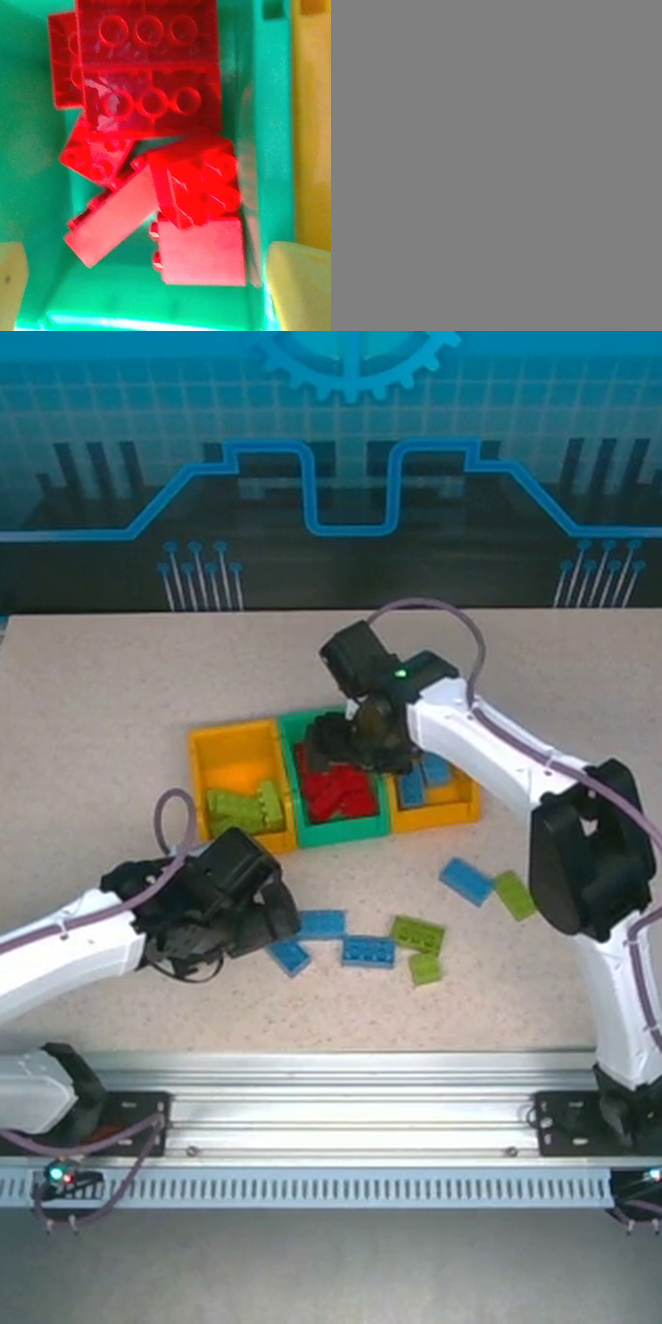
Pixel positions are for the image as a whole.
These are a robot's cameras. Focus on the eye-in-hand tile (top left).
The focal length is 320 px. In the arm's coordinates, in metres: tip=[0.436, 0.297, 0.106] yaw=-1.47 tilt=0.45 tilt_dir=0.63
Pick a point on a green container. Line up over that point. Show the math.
Green container: pixel (2, 145)
Going straight down, the gripper lands at: (167, 215)
Gap right in the image ≈ -0.067 m
Gap up in the image ≈ 0.030 m
Image right, in the arm's axes = (cos(yaw), sin(yaw)) = (cos(-1.47), sin(-1.47)) = (0.101, -0.995)
Image up, in the arm's axes = (-sin(yaw), cos(yaw)) = (0.995, 0.101)
Move = gap right · image right + gap up · image up = -0.067 · (0.101, -0.995) + 0.030 · (0.995, 0.101) = (0.023, 0.070) m
New position = tip + move = (0.436, 0.297) + (0.023, 0.070) = (0.459, 0.367) m
Distance to move = √(0.023² + 0.070²) = 0.074 m
Lined up already (within 0.02 m)? 0.074 ≥ 0.02, so no
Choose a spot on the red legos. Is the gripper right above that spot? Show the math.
Red legos: pixel (148, 96)
Going straight down, the gripper lands at: (167, 215)
Gap right in the image ≈ -0.011 m
Gap up in the image ≈ 0.050 m
Image right, in the arm's axes = (cos(yaw), sin(yaw)) = (cos(-1.47), sin(-1.47)) = (0.101, -0.995)
Image up, in the arm's axes = (-sin(yaw), cos(yaw)) = (0.995, 0.101)
Move = gap right · image right + gap up · image up = -0.011 · (0.101, -0.995) + 0.050 · (0.995, 0.101) = (0.049, 0.016) m
New position = tip + move = (0.436, 0.297) + (0.049, 0.016) = (0.485, 0.313) m
Distance to move = √(0.049² + 0.016²) = 0.052 m
Lined up (within 0.02 m)? 0.052 ≥ 0.02, so no
